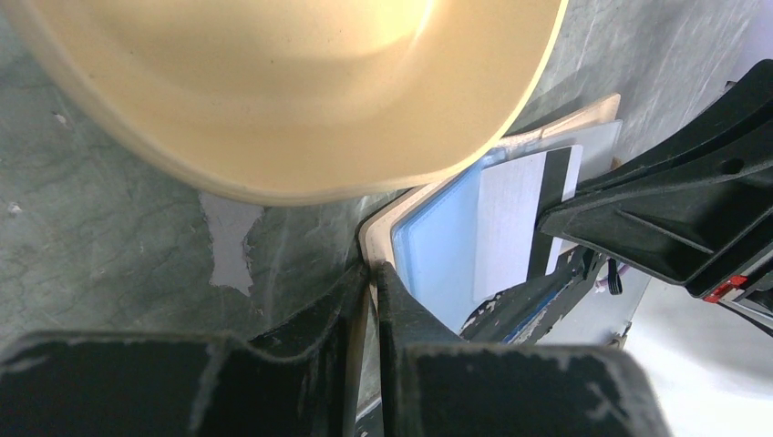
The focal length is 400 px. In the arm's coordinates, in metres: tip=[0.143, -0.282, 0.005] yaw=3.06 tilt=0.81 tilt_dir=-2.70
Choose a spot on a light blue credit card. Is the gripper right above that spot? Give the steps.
Light blue credit card: at (438, 259)
Going straight down, the gripper lands at: (363, 263)
Gap right in the picture: about 0.035 m
Gap up in the picture: about -0.010 m
Picture right, in the arm's axes = (cos(yaw), sin(yaw)) = (cos(3.06), sin(3.06)) = (-0.997, 0.082)
Picture up, in the arm's axes = (-sin(yaw), cos(yaw)) = (-0.082, -0.997)
Move = gap right * picture right + gap up * picture up = 0.035 * (-0.997, 0.082) + (-0.010) * (-0.082, -0.997) = (-0.034, 0.013) m
Target = tip + move = (0.143, -0.282) + (-0.034, 0.013) = (0.109, -0.269) m
Distance to move = sqrt((-0.034)^2 + 0.013^2) = 0.036 m
Lined up (within 0.02 m)? 0.036 >= 0.02, so no
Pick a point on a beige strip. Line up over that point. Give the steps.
Beige strip: at (369, 250)
Going straight down, the gripper lands at: (363, 263)
Gap right in the picture: about 0.000 m
Gap up in the picture: about 0.008 m
Picture right, in the arm's axes = (cos(yaw), sin(yaw)) = (cos(3.06), sin(3.06)) = (-0.997, 0.082)
Picture up, in the arm's axes = (-sin(yaw), cos(yaw)) = (-0.082, -0.997)
Move = gap right * picture right + gap up * picture up = 0.000 * (-0.997, 0.082) + 0.008 * (-0.082, -0.997) = (-0.001, -0.008) m
Target = tip + move = (0.143, -0.282) + (-0.001, -0.008) = (0.142, -0.290) m
Distance to move = sqrt((-0.001)^2 + (-0.008)^2) = 0.008 m
Already lined up (within 0.02 m)? 0.008 < 0.02, so yes
